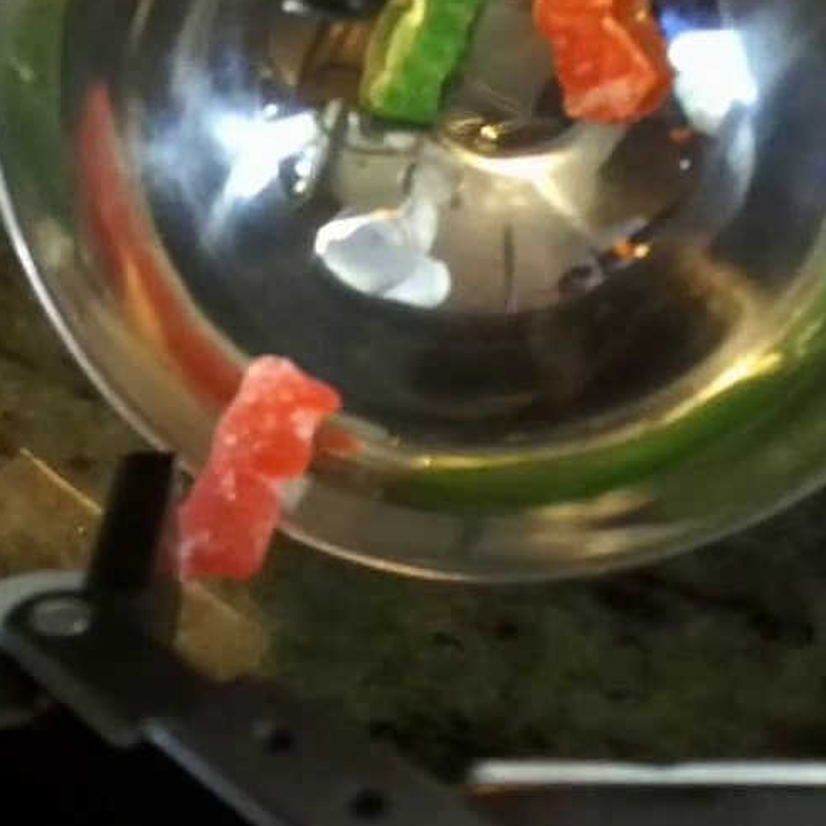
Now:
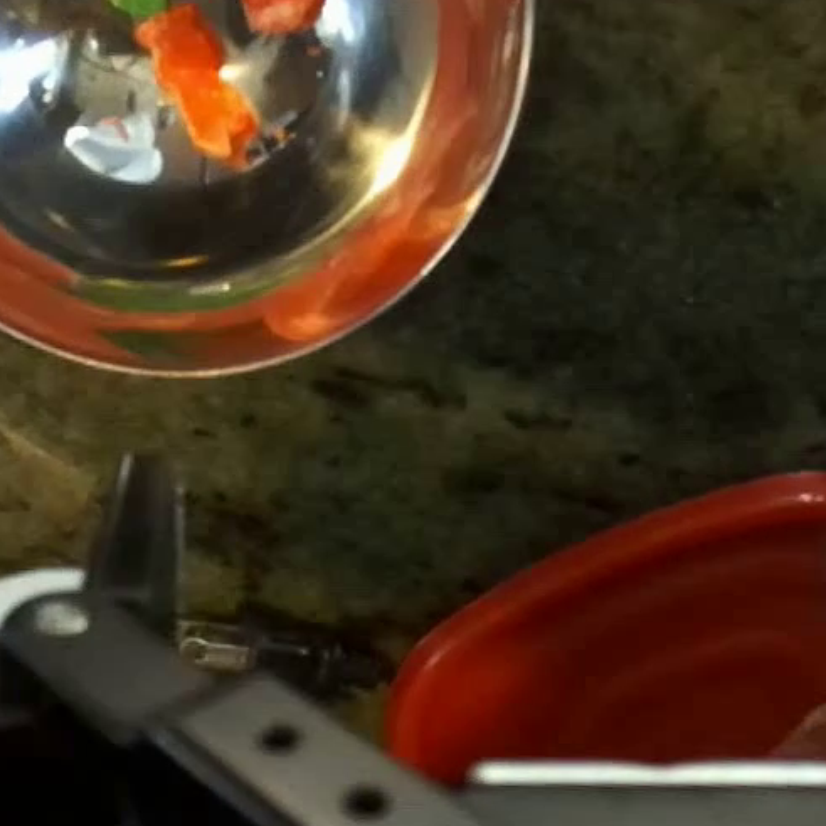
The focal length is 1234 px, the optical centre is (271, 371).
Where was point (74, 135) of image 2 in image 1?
[329, 235]
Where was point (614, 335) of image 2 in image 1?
out of view
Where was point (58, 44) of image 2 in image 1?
[318, 118]
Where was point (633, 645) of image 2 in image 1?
out of view
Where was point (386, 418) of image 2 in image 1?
[697, 644]
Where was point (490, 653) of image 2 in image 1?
out of view
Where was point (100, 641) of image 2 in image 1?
on the gripper
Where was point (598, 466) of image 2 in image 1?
out of view
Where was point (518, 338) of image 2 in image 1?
out of view
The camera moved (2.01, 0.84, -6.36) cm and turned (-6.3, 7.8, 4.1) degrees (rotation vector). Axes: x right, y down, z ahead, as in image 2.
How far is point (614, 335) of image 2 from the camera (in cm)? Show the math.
Same point in image 1: out of view, so can't triangulate
Estimated depth ≈ 28.2 cm
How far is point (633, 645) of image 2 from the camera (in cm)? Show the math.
Same point in image 1: out of view, so can't triangulate
Estimated depth ≈ 30.9 cm
